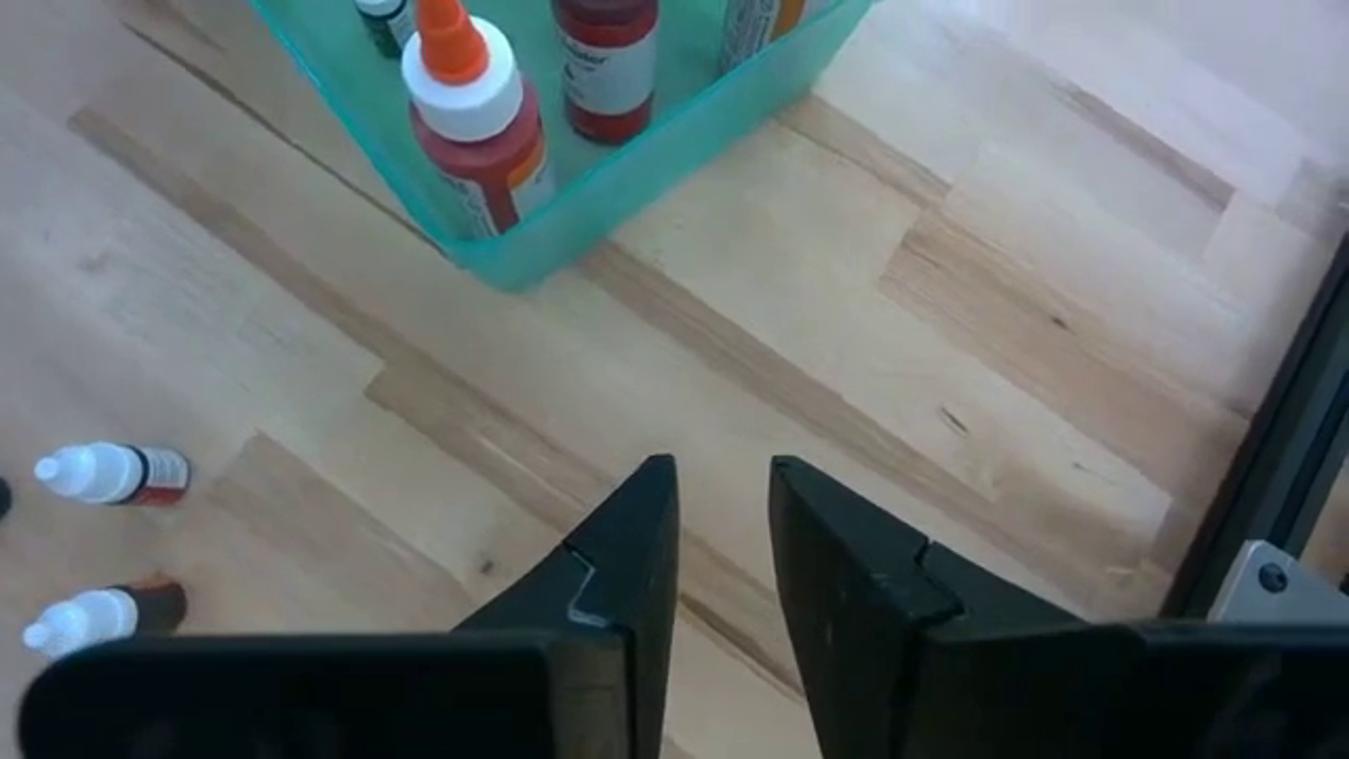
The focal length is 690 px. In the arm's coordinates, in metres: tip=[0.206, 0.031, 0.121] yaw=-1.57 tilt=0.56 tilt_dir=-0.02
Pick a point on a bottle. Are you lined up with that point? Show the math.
Bottle: at (475, 98)
Going straight down, the gripper lands at: (696, 506)
Gap right in the picture ≈ -0.058 m
Gap up in the picture ≈ 0.093 m
Picture right, in the arm's axes = (cos(yaw), sin(yaw)) = (cos(-1.57), sin(-1.57)) = (0.001, -1.000)
Picture up, in the arm's axes = (-sin(yaw), cos(yaw)) = (1.000, 0.001)
Move = gap right * picture right + gap up * picture up = -0.058 * (0.001, -1.000) + 0.093 * (1.000, 0.001) = (0.093, 0.058) m
Goal = tip + move = (0.206, 0.031) + (0.093, 0.058) = (0.299, 0.089) m
Length of the move = sqrt(0.093^2 + 0.058^2) = 0.110 m
Lined up (within 0.02 m)? 0.110 >= 0.02, so no
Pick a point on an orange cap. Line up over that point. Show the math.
Orange cap: at (452, 41)
Going straight down, the gripper lands at: (696, 506)
Gap right in the picture ≈ -0.060 m
Gap up in the picture ≈ 0.100 m
Picture right, in the arm's axes = (cos(yaw), sin(yaw)) = (cos(-1.57), sin(-1.57)) = (0.001, -1.000)
Picture up, in the arm's axes = (-sin(yaw), cos(yaw)) = (1.000, 0.001)
Move = gap right * picture right + gap up * picture up = -0.060 * (0.001, -1.000) + 0.100 * (1.000, 0.001) = (0.100, 0.060) m
Goal = tip + move = (0.206, 0.031) + (0.100, 0.060) = (0.306, 0.091) m
Length of the move = sqrt(0.100^2 + 0.060^2) = 0.117 m
Lined up before moving (within 0.02 m)? 0.117 >= 0.02, so no
